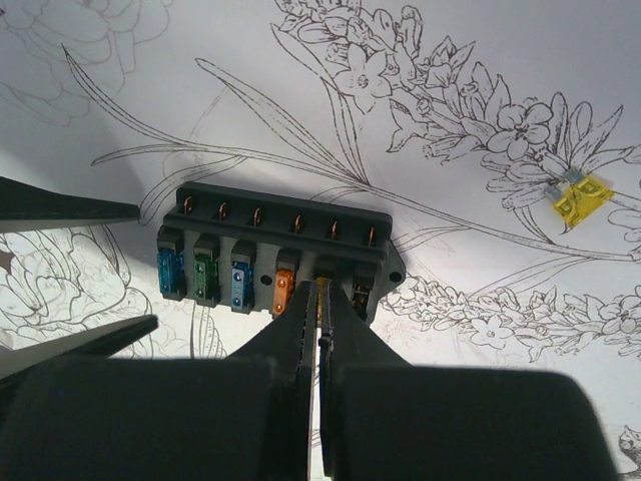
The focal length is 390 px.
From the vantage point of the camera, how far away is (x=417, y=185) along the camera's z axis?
16.1cm

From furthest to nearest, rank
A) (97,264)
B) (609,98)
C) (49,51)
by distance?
(97,264) → (49,51) → (609,98)

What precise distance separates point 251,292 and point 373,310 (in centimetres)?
5.3

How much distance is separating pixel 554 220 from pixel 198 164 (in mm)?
151

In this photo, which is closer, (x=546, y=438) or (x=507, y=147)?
(x=546, y=438)

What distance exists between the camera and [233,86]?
153 millimetres

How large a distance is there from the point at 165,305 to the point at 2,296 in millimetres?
102

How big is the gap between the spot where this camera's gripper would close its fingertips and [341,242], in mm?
24

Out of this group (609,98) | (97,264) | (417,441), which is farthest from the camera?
(97,264)

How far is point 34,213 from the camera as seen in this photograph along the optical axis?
13.1 centimetres

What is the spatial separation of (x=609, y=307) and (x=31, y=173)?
27.4 centimetres

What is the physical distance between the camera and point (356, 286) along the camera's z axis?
15.5cm

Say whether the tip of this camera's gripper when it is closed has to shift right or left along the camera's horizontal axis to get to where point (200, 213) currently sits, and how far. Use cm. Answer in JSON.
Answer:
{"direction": "left", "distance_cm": 4.7}

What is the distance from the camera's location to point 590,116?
140 mm

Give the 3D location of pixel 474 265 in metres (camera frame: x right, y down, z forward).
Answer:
(0.067, 0.010, 0.174)

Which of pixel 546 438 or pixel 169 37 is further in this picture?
pixel 169 37

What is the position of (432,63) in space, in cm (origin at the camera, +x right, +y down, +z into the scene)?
(3.9, -6.4, 14.0)

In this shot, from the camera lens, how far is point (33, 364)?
12.9 cm

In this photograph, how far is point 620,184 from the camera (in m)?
0.149

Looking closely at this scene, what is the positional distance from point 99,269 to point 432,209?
0.171 meters

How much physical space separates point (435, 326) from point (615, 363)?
8.8cm

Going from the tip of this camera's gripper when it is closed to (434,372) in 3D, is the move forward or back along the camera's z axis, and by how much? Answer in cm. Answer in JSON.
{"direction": "back", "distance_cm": 11.5}

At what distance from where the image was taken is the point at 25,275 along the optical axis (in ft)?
0.708

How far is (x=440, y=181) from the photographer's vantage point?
15.9cm

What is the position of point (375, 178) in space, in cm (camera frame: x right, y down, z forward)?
(2.1, -2.6, 16.2)

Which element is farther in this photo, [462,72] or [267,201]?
[267,201]

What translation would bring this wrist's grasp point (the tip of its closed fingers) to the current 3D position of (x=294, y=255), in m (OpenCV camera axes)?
(-0.006, -0.013, 0.007)
